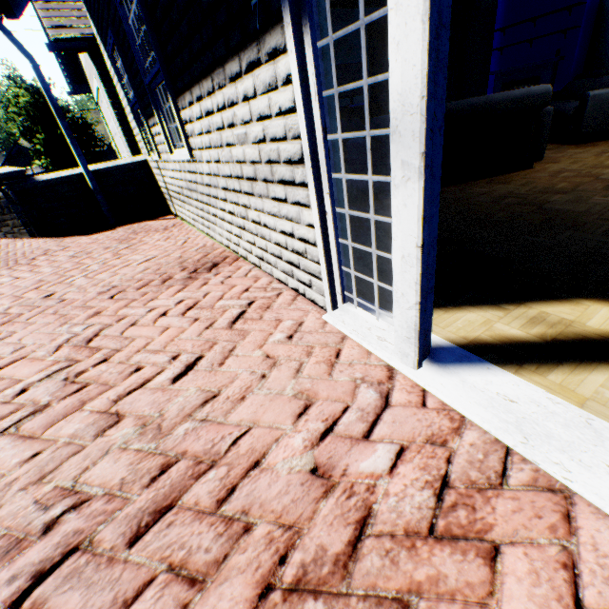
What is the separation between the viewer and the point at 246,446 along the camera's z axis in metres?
1.38

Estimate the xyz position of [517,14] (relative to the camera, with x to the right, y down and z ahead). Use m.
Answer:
(5.35, -7.29, 7.66)

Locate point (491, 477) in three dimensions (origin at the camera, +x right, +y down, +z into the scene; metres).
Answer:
(0.70, 0.64, 1.13)

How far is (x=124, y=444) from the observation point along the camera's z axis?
4.87ft

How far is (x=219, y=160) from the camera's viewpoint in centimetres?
266

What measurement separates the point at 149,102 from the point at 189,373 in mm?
3931

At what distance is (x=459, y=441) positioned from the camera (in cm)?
127

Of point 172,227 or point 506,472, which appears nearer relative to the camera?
point 506,472

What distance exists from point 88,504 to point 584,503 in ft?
6.09

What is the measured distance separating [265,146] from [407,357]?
149cm

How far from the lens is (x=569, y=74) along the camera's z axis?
731cm

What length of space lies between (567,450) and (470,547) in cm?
48

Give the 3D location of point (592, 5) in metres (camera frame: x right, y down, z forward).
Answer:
(6.41, -6.67, 6.79)

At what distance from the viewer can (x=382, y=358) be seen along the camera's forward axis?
1609mm

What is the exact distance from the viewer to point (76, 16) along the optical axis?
22.9 feet

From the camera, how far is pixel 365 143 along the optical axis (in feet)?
12.9

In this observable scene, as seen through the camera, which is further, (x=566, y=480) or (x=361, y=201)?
(x=361, y=201)

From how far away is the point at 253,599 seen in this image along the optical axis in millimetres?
932

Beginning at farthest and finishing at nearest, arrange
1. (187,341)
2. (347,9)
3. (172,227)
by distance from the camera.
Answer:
1. (347,9)
2. (172,227)
3. (187,341)

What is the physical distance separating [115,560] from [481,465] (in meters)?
1.38

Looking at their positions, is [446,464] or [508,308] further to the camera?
[508,308]

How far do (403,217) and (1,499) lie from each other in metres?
2.08

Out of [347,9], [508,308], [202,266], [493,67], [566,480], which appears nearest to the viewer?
[566,480]
